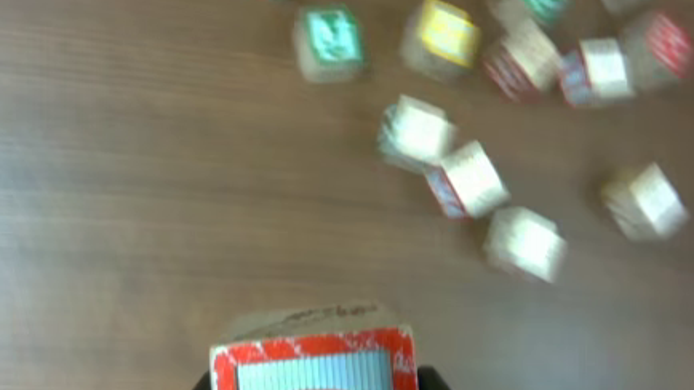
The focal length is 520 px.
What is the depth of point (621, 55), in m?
0.35
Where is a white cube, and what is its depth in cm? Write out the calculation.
Pixel: (642, 197)
Opposite edges: (625, 173), (664, 237)
Span in the image = sqrt((664 - 625)**2 + (237 - 173)**2) = 75 px
Actual span ~ 5.5 cm
Depth = focal length * actual span / span in the image = 520 * 5.5 / 75 = 38.1 cm
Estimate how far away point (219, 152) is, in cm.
31.7
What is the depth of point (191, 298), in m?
0.30
